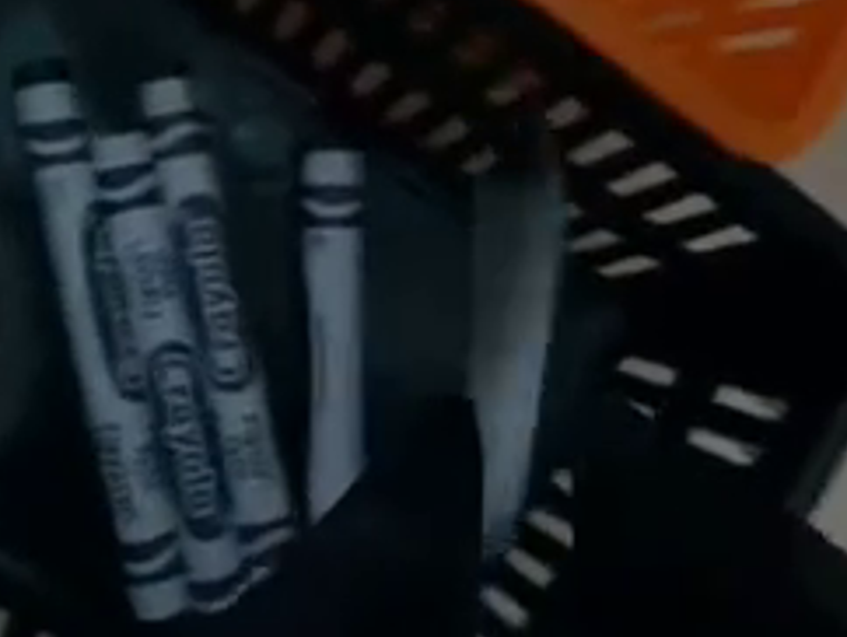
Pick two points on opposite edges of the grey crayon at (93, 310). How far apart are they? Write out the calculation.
Physical size ≈ 7.8 cm
Edges: (38, 70), (165, 616)
Size in pixels = √((165 - 38)² + (616 - 70)²) = 561 px
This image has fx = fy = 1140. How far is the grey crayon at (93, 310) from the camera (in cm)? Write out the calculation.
Distance = focal length × physical size / size in pixels = 1140 × 7.8 / 561 = 15.9 cm
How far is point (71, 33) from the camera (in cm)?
16.3
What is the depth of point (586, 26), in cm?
12.6
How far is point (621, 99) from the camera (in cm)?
13.3
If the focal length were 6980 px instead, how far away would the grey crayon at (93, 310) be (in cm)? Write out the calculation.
Distance = focal length × physical size / size in pixels = 6980 × 7.8 / 561 = 97.0 cm
